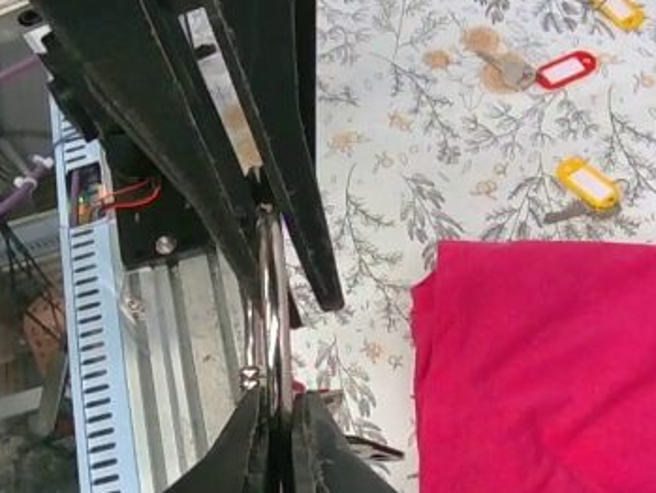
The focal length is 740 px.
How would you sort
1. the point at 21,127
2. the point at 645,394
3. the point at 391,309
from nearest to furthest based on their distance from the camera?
1. the point at 645,394
2. the point at 391,309
3. the point at 21,127

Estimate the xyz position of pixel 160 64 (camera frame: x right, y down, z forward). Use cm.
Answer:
(-2.7, -2.9, 11.9)

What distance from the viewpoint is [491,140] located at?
1.836ft

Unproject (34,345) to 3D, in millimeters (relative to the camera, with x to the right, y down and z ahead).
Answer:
(-212, 71, 518)

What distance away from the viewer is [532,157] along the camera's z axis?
547 mm

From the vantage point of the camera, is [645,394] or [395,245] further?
[395,245]

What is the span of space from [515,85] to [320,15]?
17.9 centimetres

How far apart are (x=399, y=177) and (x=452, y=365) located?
16.1 centimetres

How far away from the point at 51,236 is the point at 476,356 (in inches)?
13.22

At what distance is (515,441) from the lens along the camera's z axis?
422 millimetres

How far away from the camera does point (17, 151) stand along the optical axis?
2.029ft

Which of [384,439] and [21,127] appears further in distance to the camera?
[21,127]

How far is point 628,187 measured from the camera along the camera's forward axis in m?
0.53

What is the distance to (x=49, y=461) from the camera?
0.47 metres

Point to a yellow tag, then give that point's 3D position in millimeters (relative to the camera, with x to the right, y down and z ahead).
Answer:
[585,183], at (178, -43, 526)

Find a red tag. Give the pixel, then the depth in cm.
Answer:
(564, 70), 58.3 cm

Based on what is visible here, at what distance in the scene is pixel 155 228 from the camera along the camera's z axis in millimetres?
545

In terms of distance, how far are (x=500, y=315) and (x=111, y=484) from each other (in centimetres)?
27.1

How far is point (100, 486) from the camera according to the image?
1.507 feet

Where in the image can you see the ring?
[269,303]
